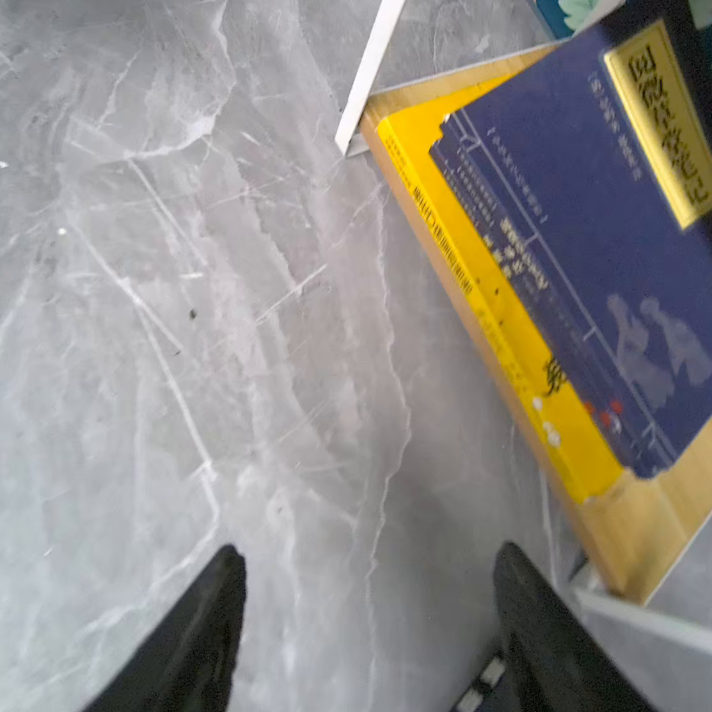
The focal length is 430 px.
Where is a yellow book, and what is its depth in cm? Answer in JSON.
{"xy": [582, 458], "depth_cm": 21.4}
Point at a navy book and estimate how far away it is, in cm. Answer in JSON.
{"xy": [599, 152], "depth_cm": 21.8}
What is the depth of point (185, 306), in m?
0.216
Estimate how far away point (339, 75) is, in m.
0.286
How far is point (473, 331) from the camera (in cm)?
23.4
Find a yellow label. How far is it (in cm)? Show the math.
Position in the image: (641, 64)
Edges: (632, 37), (701, 216)
Apparent size = sqrt((701 - 632)^2 + (216 - 37)^2) = 192 px
Physical size: about 9.2 cm
Depth = focal length * physical size / apparent size = 430 * 9.2 / 192 = 20.6 cm
